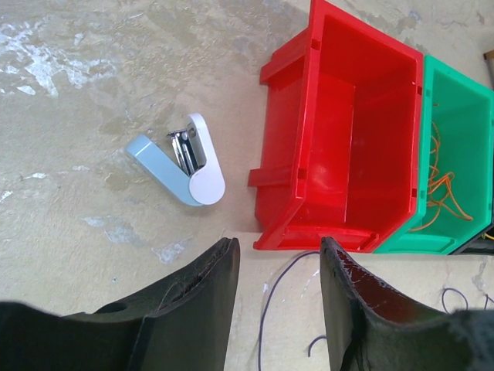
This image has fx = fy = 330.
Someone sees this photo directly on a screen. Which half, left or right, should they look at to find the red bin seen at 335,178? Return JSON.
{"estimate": "right"}

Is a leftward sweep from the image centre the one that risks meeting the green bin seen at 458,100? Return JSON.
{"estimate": "no"}

